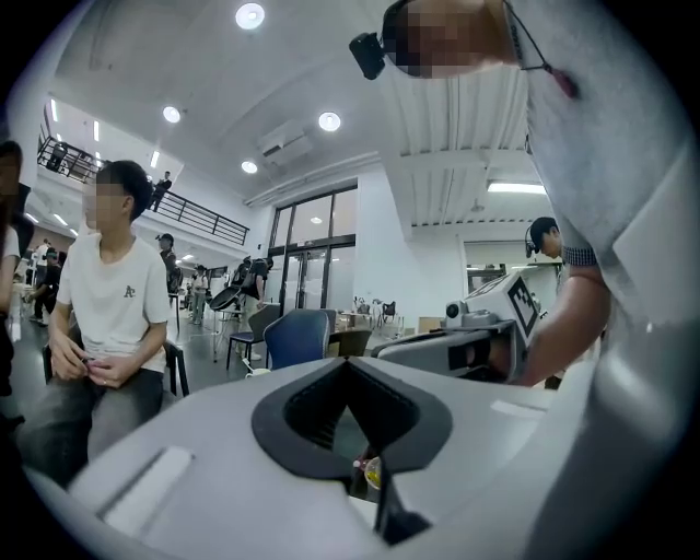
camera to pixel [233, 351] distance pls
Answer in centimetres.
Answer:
The z-distance from the camera to pixel [233, 351] is 216.1 cm.
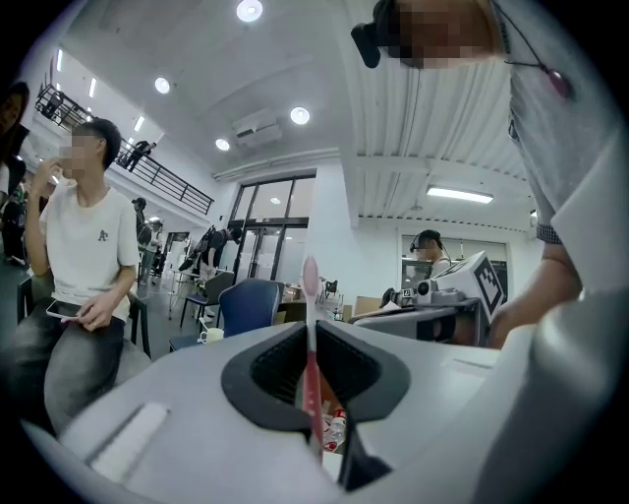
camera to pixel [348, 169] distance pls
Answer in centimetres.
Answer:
The z-distance from the camera to pixel [348, 169] is 182.1 cm.
